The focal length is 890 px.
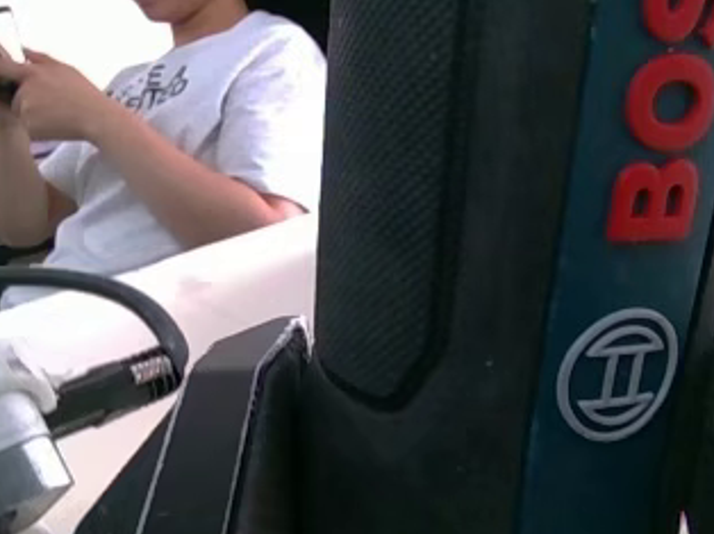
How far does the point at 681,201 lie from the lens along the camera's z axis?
0.065 m

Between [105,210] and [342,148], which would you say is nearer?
[342,148]

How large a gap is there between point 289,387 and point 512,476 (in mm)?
25

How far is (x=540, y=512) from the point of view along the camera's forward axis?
71mm

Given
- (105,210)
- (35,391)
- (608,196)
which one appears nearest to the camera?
(608,196)

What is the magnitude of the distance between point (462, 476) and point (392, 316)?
0.046 feet

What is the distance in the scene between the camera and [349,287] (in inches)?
2.85

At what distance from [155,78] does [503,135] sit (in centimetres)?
112.4

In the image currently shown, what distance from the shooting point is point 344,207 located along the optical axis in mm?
72

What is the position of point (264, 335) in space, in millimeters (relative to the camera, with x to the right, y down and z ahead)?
(-9, 7, 89)

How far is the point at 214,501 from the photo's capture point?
66mm

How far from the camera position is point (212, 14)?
3.764 ft

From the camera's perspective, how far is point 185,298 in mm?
492

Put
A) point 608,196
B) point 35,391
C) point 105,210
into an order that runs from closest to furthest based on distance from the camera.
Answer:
point 608,196 < point 35,391 < point 105,210

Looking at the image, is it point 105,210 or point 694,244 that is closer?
point 694,244

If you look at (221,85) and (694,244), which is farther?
(221,85)

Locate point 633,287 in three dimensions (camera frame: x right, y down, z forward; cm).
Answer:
(2.1, 0.2, 6.6)

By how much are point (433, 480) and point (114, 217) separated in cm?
100.2

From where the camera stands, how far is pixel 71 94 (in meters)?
0.968

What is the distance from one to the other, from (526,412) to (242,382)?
1.06 inches

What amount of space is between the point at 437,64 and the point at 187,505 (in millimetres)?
37

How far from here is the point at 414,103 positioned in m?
0.065

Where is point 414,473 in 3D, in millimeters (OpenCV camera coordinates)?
(5, 17, 71)
